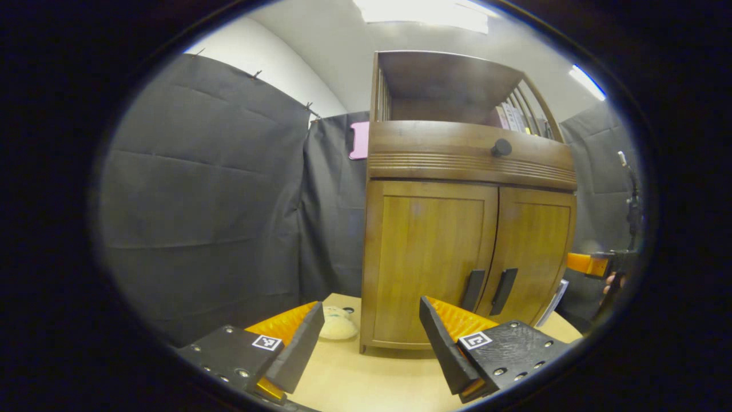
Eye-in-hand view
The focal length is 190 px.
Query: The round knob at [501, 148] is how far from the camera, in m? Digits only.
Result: 0.280
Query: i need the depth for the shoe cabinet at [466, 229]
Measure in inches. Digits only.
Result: 13.3
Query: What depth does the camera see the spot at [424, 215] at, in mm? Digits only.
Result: 360
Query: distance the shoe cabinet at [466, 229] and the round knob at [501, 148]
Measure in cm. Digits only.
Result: 20.9
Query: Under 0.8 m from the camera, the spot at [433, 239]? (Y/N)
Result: Y.
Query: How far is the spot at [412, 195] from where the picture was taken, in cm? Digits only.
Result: 36.6
